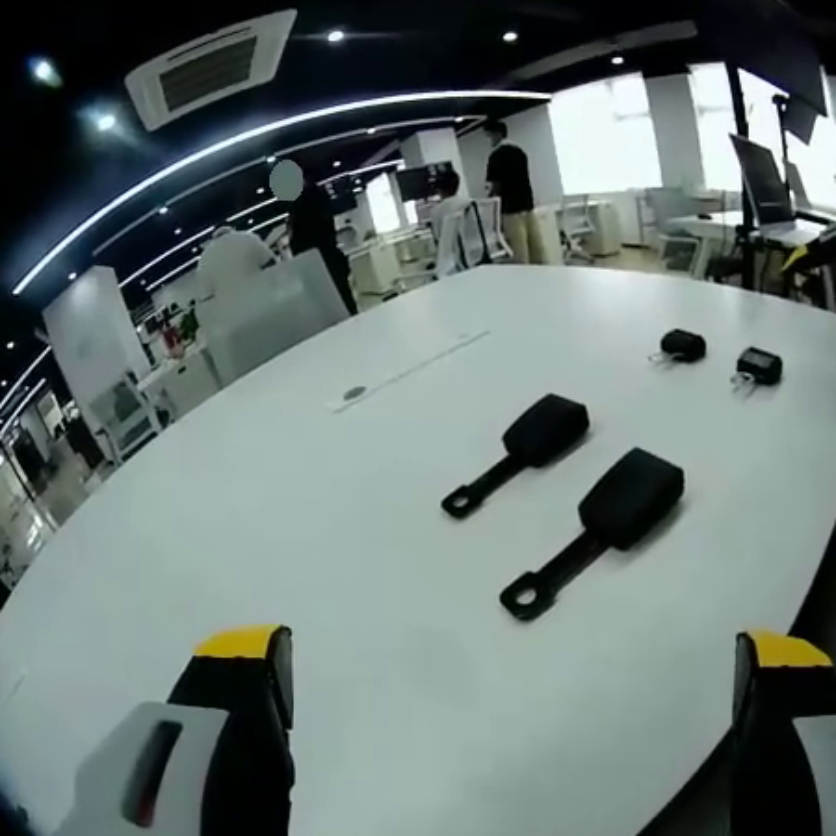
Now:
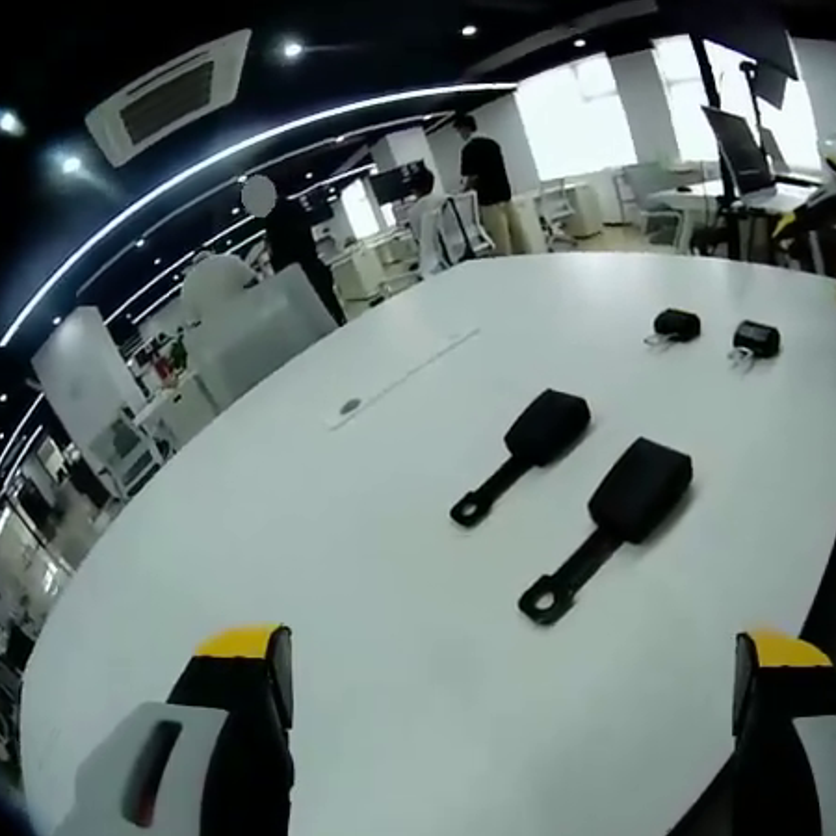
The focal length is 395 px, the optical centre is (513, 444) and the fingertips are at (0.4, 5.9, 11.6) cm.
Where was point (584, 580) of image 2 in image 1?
[568, 580]
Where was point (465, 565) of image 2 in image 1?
[453, 557]
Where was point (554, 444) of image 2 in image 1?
[551, 447]
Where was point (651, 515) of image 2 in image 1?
[640, 523]
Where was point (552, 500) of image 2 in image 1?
[544, 500]
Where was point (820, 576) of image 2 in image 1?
[803, 596]
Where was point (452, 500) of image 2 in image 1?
[444, 492]
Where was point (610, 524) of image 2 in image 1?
[598, 528]
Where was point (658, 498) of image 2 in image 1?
[648, 507]
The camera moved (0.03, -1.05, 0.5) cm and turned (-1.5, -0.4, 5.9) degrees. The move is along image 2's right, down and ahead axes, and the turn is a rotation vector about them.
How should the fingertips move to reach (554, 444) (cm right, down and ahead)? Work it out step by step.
In image 1: (551, 447)
Lens distortion: too large to triangulate
Depth by eye ≈ 34.1 cm
Right of the camera = (x − centre x) × depth / focal length = (554 − 513) × 34.1 / 395 = 3.5 cm
Down from the camera = (y − centre y) × depth / focal length = (444 − 444) × 34.1 / 395 = 0.0 cm
From the fingertips = (right, down, depth) − fingertips = (3.5, 0.0, 34.1) − (0.4, 5.9, 11.6) = (3.1, -5.9, 22.5) cm
Is that point where the fingertips would close? no
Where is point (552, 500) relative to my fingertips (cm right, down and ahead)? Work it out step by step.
In image 1: (544, 500)
Lens distortion: small
With the camera's turn undone = (544, 500) rotated by (1.5, 0.4, -5.9) degrees = (552, 486)
Shift in y = 486 − 500 = -14 px
Pixels from centre = 486 − 444 = 42 px
Depth = (focal length × move down − pixels from centre × move ahead) / shift = (395 × (-1.05) − 42 × 0.5) / (-14) = (-414.75 − 21) / (-14) = -435.75 / (-14) = 31.1 cm
Right of the camera = (x − centre x) × depth / focal length = (552 − 513) × 31.1 / 395 = 3.1 cm
Down from the camera = (y − centre y) × depth / focal length = (500 − 444) × 31.1 / 395 = 4.4 cm
From the fingertips = (right, down, depth) − fingertips = (3.1, 4.4, 31.1) − (0.4, 5.9, 11.6) = (2.7, -1.5, 19.5) cm
Is that point where the fingertips would close? no
